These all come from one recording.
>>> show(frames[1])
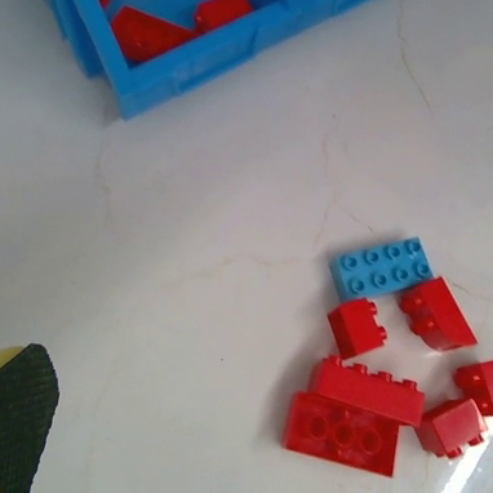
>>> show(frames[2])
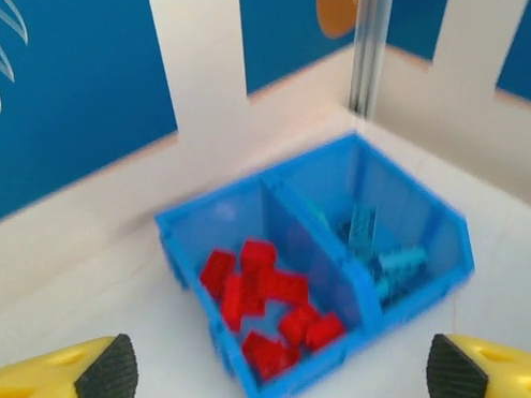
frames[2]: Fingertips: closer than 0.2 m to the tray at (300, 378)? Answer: no
